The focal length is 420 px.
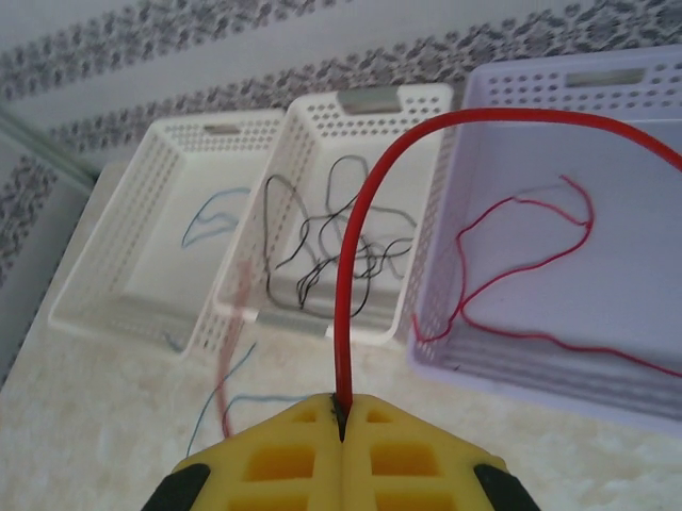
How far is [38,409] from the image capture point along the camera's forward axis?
1.936 ft

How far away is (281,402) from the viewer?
457mm

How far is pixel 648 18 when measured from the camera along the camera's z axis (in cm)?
41.3

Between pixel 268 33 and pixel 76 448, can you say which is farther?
pixel 76 448

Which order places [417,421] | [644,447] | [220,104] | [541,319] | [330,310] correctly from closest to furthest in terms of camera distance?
[417,421] → [644,447] → [541,319] → [330,310] → [220,104]

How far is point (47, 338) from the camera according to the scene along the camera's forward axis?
649mm

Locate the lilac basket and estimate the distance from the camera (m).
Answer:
(639, 160), 0.422 m

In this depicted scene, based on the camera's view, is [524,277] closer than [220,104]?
Yes

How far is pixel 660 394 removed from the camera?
333 mm

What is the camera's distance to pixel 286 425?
0.076m

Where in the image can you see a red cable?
(512, 266)

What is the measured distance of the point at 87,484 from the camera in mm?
504

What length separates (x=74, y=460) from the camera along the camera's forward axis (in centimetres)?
52.8

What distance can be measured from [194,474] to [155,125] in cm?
68.4

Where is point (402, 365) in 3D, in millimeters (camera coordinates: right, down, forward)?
(62, 107, 426)

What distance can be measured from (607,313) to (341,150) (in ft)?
1.223

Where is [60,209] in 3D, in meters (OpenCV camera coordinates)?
(-0.537, -0.097, 0.792)

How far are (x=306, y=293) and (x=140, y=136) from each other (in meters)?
0.450

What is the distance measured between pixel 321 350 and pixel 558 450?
24.4 cm
